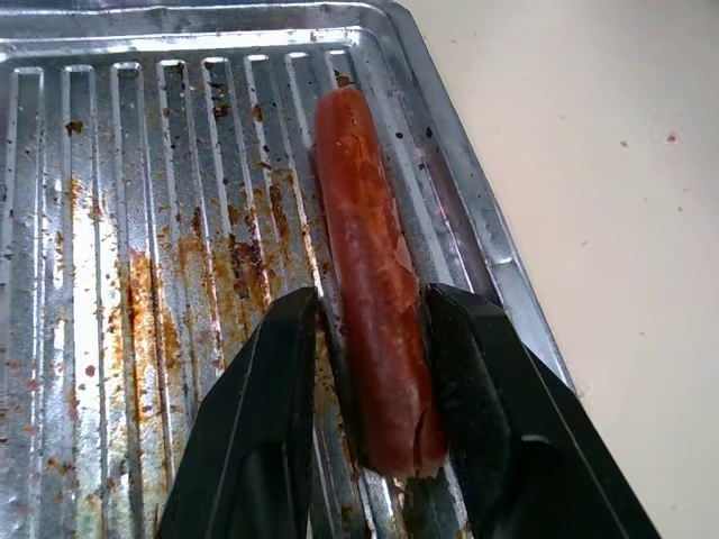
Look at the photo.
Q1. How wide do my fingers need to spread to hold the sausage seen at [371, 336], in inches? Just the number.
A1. 0.6

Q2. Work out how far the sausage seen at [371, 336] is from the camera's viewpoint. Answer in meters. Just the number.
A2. 0.086

